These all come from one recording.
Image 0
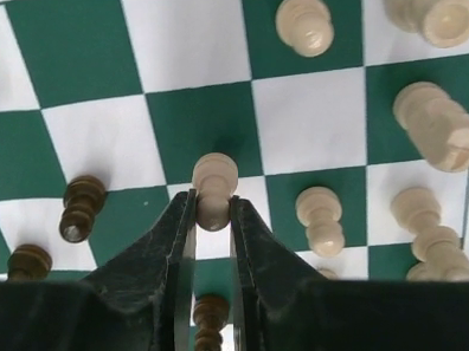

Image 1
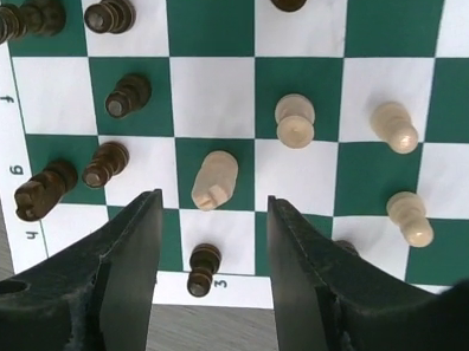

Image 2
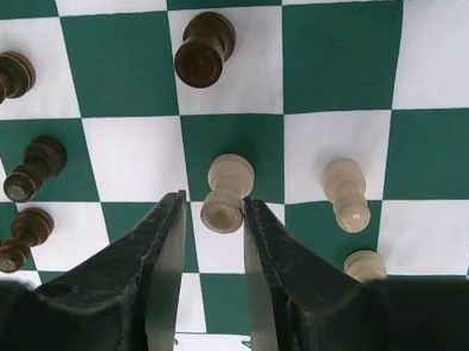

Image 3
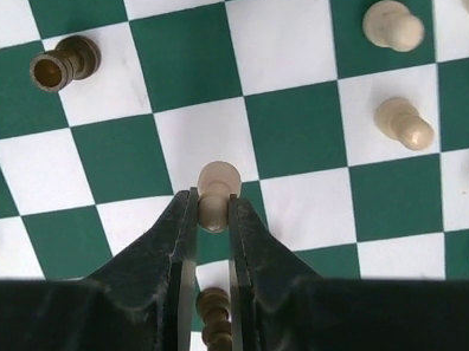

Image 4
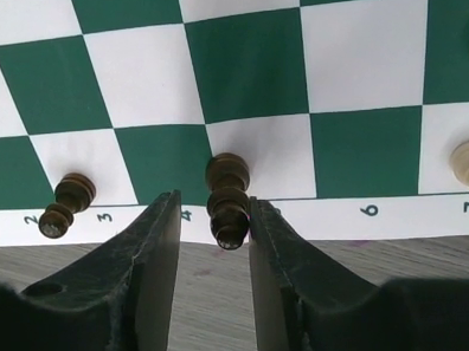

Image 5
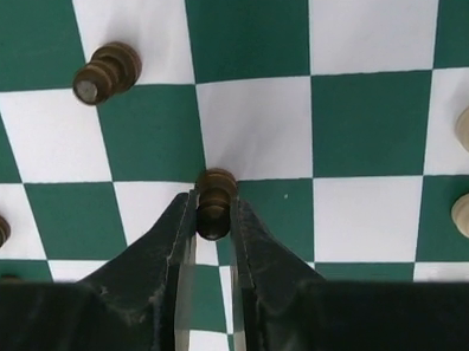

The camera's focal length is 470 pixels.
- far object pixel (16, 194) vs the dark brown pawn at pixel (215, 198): pixel (16, 194)
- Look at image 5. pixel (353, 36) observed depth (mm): 139
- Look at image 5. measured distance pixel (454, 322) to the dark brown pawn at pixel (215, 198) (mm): 118
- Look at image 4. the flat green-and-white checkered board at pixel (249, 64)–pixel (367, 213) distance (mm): 75
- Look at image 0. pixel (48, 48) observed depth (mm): 150
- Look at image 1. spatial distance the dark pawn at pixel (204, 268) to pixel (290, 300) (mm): 122
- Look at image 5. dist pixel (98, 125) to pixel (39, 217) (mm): 51
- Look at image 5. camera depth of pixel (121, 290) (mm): 75
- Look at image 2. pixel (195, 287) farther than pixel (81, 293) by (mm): 134
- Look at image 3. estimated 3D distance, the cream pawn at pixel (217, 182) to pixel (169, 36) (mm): 61
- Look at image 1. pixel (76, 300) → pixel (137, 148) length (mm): 154
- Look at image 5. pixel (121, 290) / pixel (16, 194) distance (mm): 125
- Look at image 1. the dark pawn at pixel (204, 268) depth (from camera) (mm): 220
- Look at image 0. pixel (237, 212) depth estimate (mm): 128
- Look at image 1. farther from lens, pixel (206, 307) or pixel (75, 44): pixel (206, 307)
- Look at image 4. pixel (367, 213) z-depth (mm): 181
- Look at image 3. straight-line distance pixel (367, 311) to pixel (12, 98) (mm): 188
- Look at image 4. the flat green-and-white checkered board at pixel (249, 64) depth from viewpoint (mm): 153
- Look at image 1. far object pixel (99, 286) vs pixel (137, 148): pixel (137, 148)
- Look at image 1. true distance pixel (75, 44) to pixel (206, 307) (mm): 150
